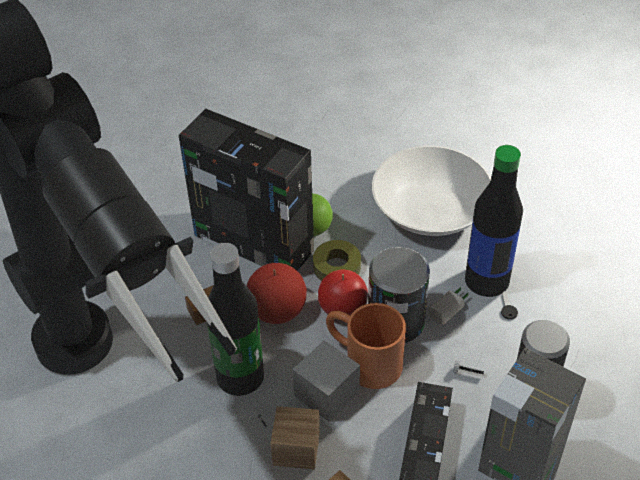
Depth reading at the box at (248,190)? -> Roughly 4.2 feet
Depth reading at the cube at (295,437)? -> Roughly 3.7 feet
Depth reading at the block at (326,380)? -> Roughly 3.9 feet
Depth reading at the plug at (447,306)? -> Roughly 4.3 feet
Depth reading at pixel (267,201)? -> Roughly 4.2 feet
